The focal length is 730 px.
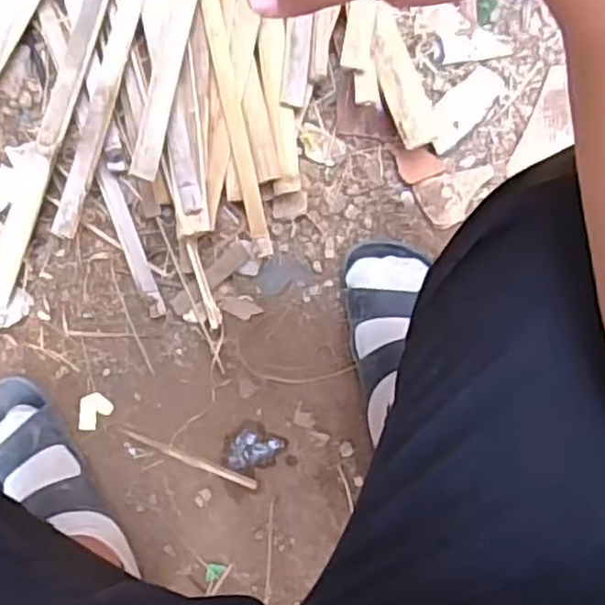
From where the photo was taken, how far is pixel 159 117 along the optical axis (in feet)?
2.213

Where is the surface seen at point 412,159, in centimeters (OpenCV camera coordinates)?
(11.0, -14.2, 74.6)

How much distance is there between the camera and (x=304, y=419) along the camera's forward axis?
0.724 m

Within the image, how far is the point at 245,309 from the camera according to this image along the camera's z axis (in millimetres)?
736

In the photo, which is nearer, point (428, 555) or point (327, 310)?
point (428, 555)

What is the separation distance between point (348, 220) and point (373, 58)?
153 millimetres

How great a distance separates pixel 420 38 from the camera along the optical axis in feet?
2.460

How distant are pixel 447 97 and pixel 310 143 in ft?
0.471

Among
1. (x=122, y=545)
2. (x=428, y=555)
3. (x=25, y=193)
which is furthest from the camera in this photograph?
(x=25, y=193)

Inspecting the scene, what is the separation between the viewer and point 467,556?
312mm

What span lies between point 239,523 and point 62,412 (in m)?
0.205

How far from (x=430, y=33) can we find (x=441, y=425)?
0.526 meters

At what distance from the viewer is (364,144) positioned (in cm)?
75.0

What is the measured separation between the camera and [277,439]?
28.32 inches

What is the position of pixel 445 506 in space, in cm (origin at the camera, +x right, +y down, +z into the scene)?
(6.5, 9.3, 32.4)

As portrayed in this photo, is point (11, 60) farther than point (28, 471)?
Yes

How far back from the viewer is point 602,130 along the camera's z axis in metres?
0.247

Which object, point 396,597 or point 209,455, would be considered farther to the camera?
point 209,455

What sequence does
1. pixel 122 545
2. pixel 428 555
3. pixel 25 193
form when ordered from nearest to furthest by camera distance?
pixel 428 555 < pixel 122 545 < pixel 25 193

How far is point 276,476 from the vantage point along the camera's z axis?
0.712 m

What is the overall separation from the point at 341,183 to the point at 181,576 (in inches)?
16.55

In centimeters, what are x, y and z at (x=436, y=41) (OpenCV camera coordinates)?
(13.4, -25.8, 74.9)

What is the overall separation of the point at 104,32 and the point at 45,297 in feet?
0.856
